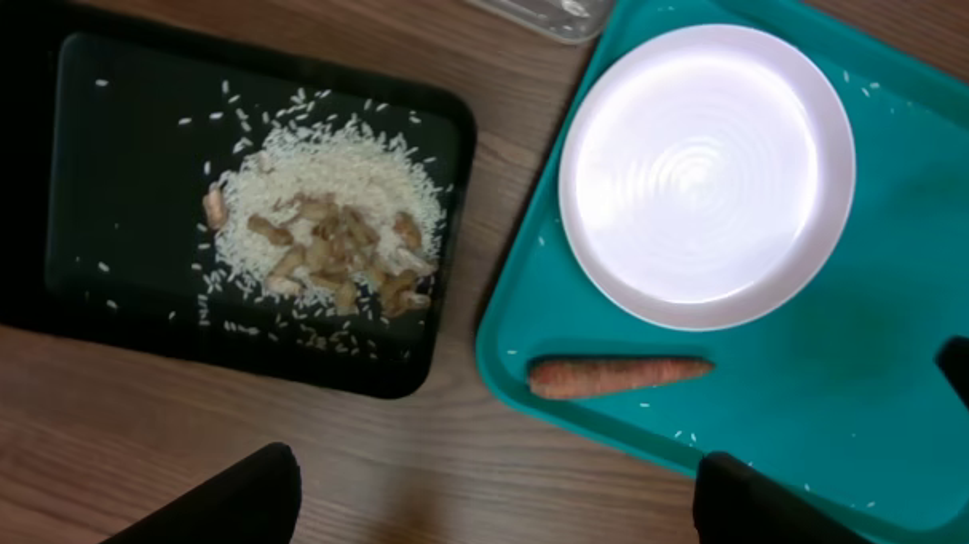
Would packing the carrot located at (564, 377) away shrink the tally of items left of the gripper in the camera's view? No
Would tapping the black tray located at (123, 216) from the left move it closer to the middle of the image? Yes
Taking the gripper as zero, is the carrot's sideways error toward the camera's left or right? Right
